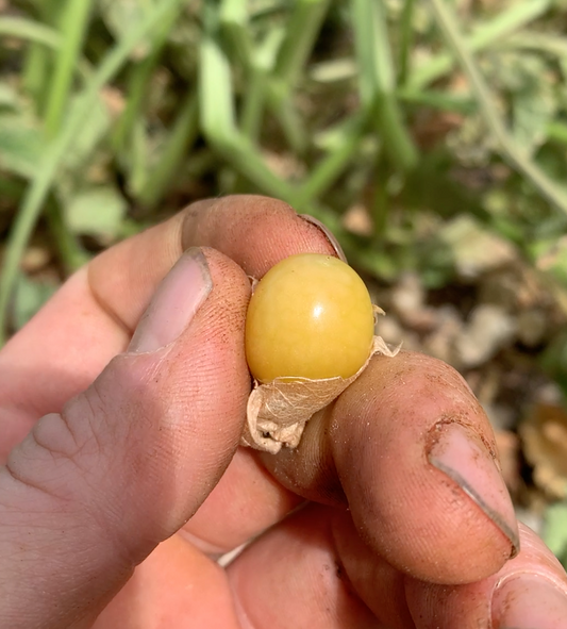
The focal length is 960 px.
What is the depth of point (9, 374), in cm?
13.9
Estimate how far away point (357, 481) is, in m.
0.112
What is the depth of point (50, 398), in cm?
13.8
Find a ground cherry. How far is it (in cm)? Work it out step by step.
Location: (309, 320)
Opposite edges: (249, 366), (361, 280)
Apparent size = √((361 − 249)² + (366 − 280)²) = 141 px
True size ≈ 1.7 cm
Depth = focal length × true size / apparent size = 960 × 1.7 / 141 = 11.6 cm
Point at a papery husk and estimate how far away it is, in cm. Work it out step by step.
Location: (294, 404)
Opposite edges: (240, 441), (398, 347)
Apparent size = √((398 − 240)² + (441 − 347)²) = 184 px
True size ≈ 2.3 cm
Depth = focal length × true size / apparent size = 960 × 2.3 / 184 = 12.0 cm
